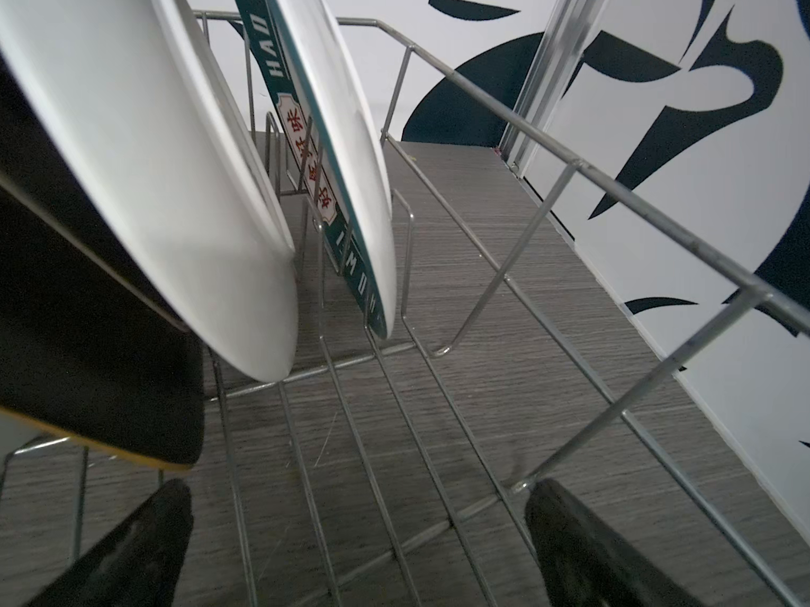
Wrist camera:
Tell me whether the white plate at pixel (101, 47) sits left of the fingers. yep
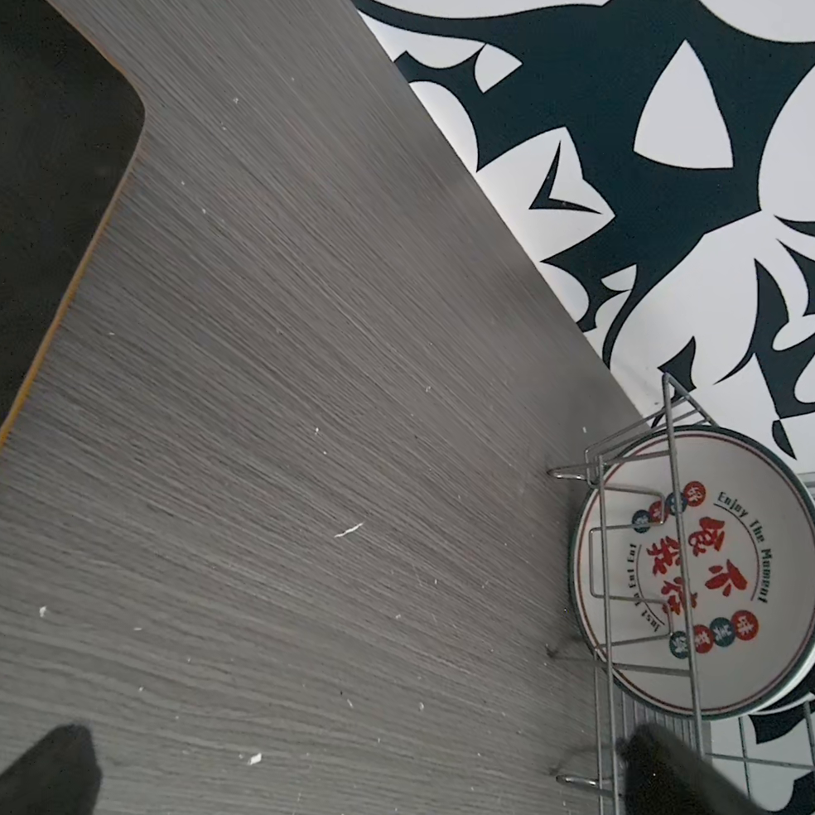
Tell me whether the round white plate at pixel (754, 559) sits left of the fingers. nope
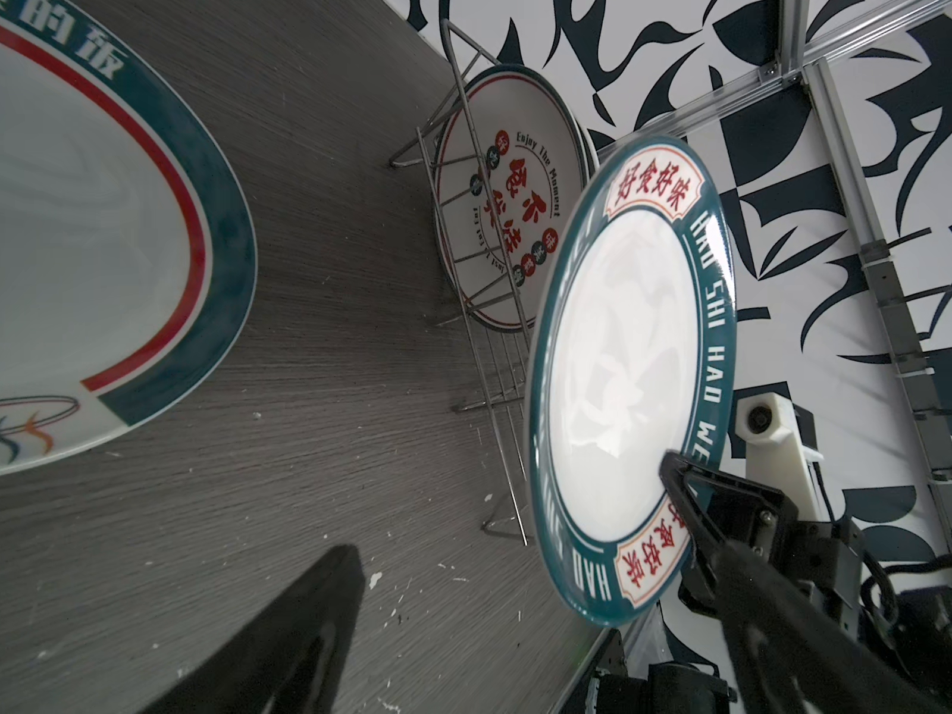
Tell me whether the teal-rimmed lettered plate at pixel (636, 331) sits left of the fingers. nope
